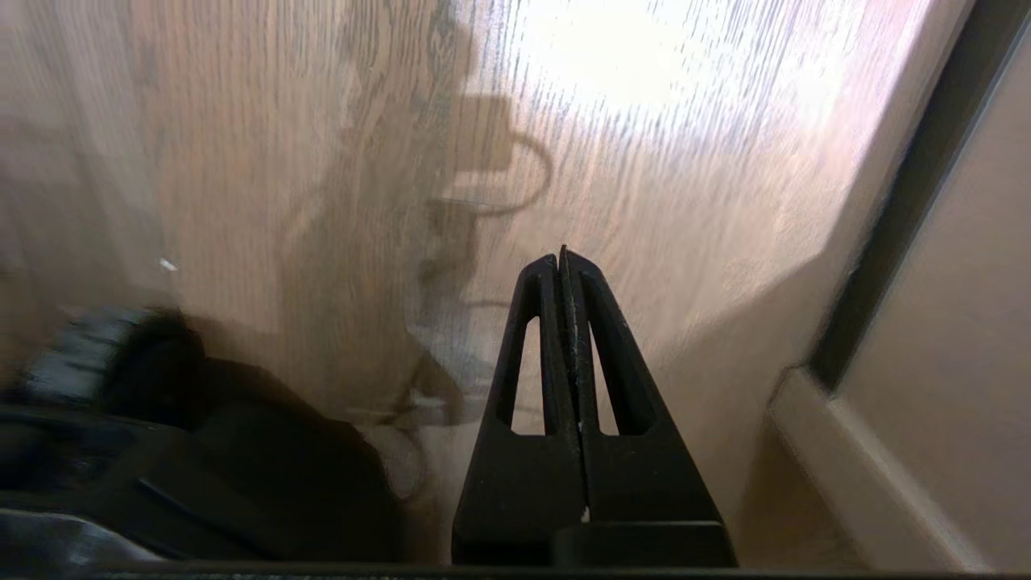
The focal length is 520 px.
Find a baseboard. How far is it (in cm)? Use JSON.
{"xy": [907, 538], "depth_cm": 35.3}
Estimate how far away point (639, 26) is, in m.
0.402
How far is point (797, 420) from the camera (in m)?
0.503
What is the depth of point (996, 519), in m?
0.314
